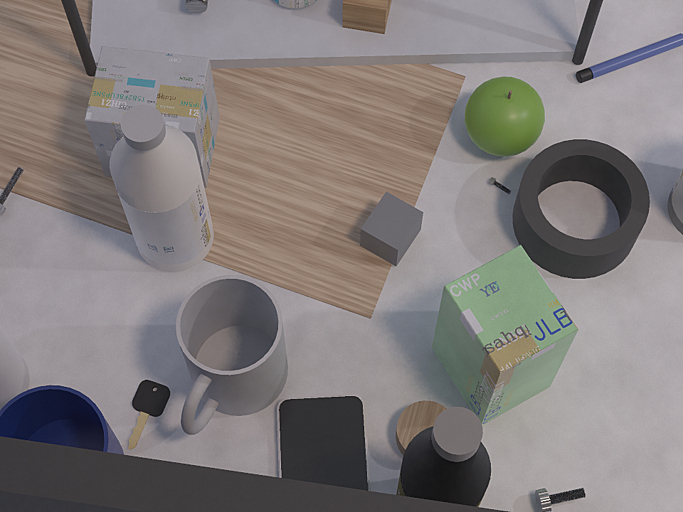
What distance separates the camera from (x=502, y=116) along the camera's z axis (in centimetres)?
106.0

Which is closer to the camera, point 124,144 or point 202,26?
point 124,144

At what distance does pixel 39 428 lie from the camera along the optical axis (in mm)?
1011

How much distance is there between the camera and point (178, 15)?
1.15 meters

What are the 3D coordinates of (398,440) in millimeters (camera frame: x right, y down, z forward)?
(44, 143, 997)

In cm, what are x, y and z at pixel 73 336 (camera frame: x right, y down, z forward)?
(-21.8, 6.6, 104.7)

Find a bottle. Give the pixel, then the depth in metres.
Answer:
(161, 190), 0.939 metres

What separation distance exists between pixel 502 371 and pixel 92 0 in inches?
20.71

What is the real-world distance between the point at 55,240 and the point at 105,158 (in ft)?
0.27

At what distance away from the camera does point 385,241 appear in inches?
40.95

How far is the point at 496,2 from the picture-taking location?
1154mm

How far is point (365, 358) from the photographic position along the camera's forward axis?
1.04 m

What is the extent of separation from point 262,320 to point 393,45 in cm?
28.6

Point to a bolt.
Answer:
(499, 185)

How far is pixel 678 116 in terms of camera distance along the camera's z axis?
1.13 m

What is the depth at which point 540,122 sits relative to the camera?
1073 millimetres

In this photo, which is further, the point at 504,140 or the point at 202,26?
the point at 202,26

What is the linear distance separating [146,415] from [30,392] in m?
0.11

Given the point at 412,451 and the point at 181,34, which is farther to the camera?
the point at 181,34
